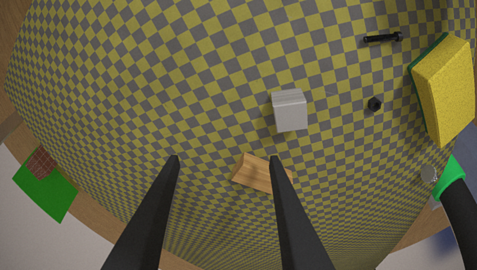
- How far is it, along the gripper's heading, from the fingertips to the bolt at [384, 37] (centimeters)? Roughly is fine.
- 2 cm
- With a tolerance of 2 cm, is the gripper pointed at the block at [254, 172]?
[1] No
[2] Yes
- [1]
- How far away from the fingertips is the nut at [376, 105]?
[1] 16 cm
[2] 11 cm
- [1]
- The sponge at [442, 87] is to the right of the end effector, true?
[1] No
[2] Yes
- [2]
